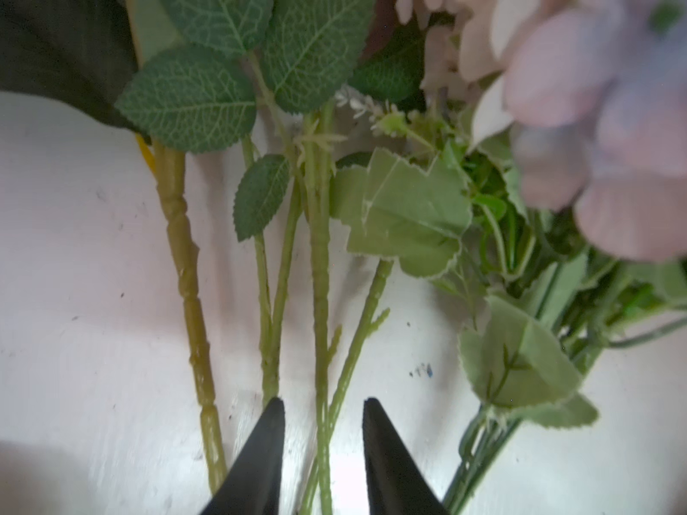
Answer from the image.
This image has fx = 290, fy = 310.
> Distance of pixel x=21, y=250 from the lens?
about 0.111 meters
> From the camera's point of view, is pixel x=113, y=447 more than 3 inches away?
yep
